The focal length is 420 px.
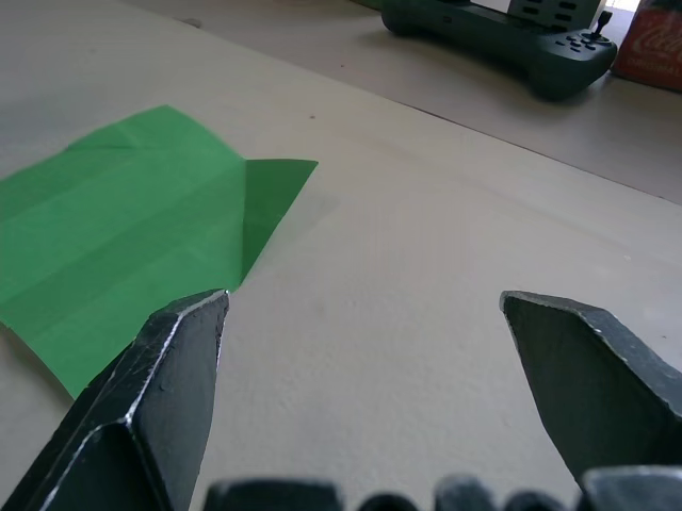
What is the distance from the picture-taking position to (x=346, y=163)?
246 mm

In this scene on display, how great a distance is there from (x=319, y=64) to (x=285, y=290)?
0.237 meters

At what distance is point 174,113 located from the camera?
27.0 centimetres

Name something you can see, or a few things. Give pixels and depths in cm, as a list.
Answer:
- sheet [129, 228]: 19.7 cm

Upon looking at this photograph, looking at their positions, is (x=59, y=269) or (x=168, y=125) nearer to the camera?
(x=59, y=269)

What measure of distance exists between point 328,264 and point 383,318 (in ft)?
0.121

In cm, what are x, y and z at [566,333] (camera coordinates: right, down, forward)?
(4.1, 1.5, 7.6)

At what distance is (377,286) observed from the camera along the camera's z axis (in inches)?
7.34

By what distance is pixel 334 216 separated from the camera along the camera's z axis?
214 mm

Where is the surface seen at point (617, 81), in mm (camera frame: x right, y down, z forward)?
(250, -155, 373)

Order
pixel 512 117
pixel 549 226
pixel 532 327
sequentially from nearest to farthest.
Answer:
1. pixel 532 327
2. pixel 549 226
3. pixel 512 117

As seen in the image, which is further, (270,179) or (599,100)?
(599,100)

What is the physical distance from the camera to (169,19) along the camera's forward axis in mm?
412

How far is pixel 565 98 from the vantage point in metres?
0.325

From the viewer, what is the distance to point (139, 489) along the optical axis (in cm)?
6.0

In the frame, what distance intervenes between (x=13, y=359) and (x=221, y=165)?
0.439 feet

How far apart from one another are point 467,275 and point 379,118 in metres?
0.142

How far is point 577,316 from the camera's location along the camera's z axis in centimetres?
7.4
